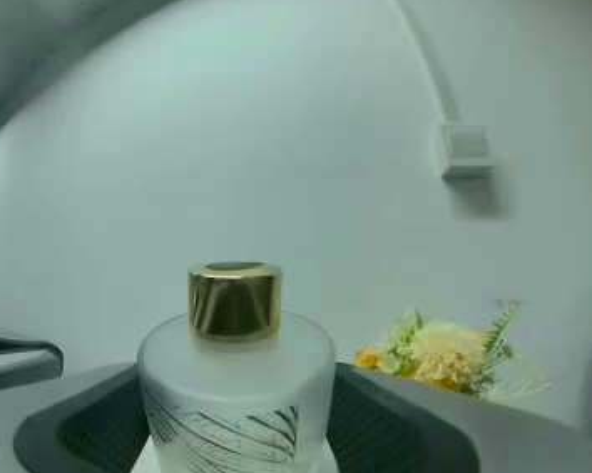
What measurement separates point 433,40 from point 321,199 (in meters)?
0.50

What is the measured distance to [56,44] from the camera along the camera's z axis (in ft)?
3.21

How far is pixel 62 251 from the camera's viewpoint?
62.3 centimetres

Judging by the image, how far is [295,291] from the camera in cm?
47.1

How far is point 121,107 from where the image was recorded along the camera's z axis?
67.9 cm

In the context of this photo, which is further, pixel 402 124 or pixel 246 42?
pixel 246 42

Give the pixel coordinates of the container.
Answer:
(236, 423)

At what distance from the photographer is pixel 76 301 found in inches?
22.61

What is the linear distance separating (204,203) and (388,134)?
1.381 ft

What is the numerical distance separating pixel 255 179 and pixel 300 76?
288 mm

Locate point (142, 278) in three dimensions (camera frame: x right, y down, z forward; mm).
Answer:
(-372, 106, 541)

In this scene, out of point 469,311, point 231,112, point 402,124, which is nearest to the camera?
point 469,311

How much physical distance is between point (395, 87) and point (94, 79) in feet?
3.85

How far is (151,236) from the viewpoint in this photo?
55.7cm

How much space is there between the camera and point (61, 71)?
2.957 feet

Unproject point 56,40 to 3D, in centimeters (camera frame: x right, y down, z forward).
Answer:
(-155.6, -137.8, 95.6)

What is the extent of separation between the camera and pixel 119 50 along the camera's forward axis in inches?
30.22

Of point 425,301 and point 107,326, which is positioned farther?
point 107,326
